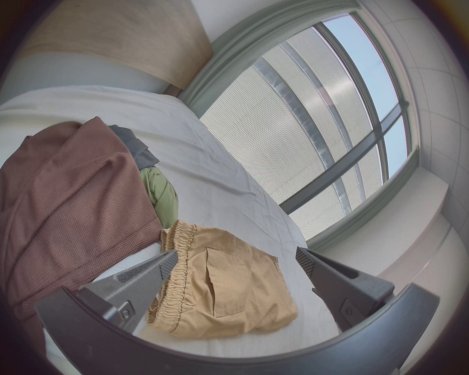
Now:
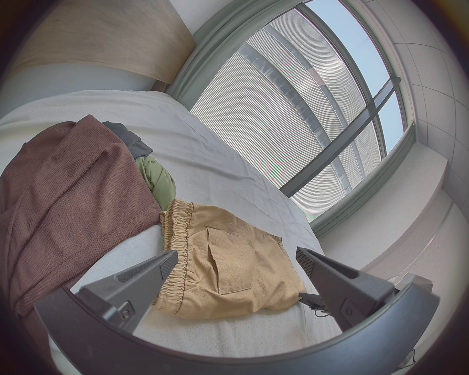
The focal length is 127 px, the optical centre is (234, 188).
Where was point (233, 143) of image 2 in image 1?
[238, 155]
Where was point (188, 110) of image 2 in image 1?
[198, 117]
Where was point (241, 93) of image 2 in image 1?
[252, 106]
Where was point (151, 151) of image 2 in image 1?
[157, 161]
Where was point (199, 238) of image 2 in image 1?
[199, 260]
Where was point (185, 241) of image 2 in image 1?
[185, 264]
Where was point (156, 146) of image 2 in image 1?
[162, 155]
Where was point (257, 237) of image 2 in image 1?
[254, 257]
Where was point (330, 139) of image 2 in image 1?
[334, 158]
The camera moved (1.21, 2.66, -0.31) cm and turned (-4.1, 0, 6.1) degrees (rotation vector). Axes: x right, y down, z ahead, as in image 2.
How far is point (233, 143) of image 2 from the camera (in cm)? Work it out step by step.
In image 1: (238, 155)
Lens distortion: small
With the camera's turn undone = (238, 155) rotated by (4.1, 0, -6.1) degrees = (234, 145)
Shift in y = 145 - 143 = 2 px, too small to triangulate
Depth ≈ 117.1 cm
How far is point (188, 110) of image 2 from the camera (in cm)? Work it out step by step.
In image 1: (198, 117)
Lens distortion: too large to triangulate
Depth ≈ 92.6 cm
